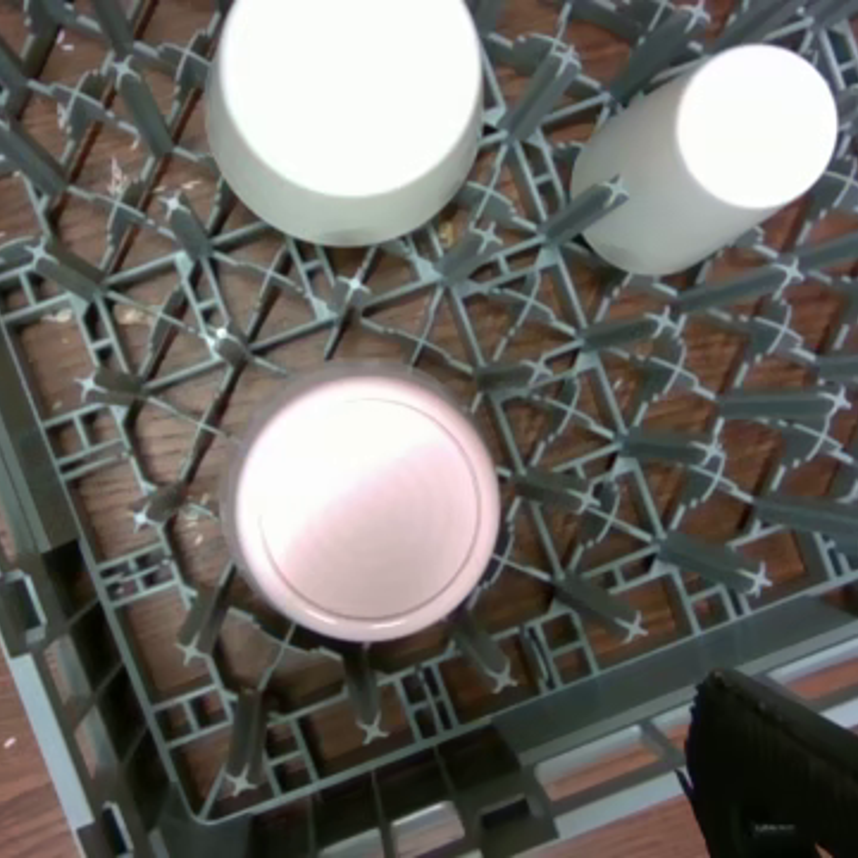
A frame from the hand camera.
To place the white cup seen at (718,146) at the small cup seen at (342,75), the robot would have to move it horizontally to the left in the image.
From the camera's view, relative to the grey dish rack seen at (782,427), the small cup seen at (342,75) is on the left.
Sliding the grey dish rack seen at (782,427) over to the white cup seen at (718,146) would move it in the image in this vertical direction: up.
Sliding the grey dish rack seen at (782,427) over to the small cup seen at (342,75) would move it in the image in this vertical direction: up.
